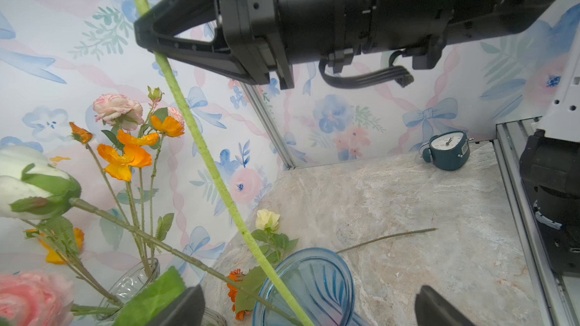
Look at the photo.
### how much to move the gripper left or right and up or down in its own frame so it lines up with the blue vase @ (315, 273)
You'd move 1 cm right and 11 cm down.

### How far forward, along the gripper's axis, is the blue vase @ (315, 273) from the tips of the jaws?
Close to 10 cm.

